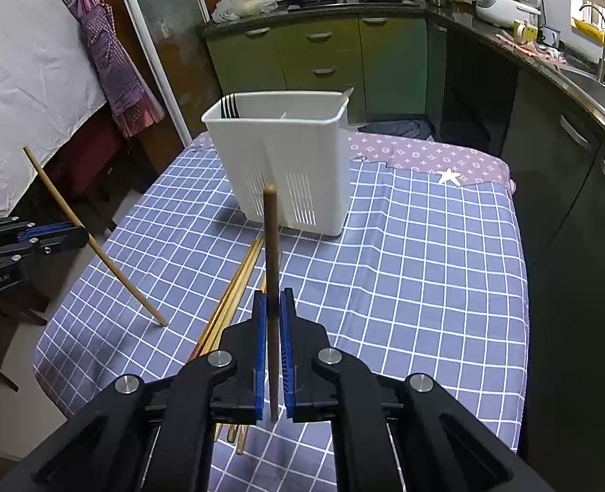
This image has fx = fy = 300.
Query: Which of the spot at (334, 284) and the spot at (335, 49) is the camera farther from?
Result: The spot at (335, 49).
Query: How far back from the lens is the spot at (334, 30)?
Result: 1298 millimeters.
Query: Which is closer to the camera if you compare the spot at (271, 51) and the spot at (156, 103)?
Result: The spot at (156, 103).
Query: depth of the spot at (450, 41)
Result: 1011 millimeters.
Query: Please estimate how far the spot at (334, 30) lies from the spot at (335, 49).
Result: 120 millimeters.
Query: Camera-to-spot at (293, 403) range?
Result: 73 millimeters.
